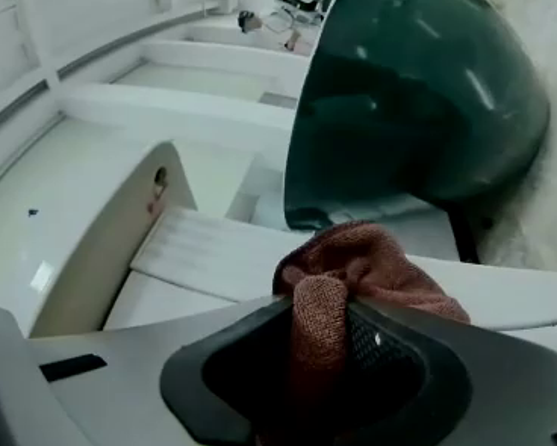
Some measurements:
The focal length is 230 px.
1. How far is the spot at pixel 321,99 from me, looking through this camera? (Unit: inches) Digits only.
8.7
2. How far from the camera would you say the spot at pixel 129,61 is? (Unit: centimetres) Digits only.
176.7
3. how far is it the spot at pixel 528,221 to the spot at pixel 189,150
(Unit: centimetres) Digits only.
142.1
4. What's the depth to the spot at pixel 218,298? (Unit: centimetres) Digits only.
12.5
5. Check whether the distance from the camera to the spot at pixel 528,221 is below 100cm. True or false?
true
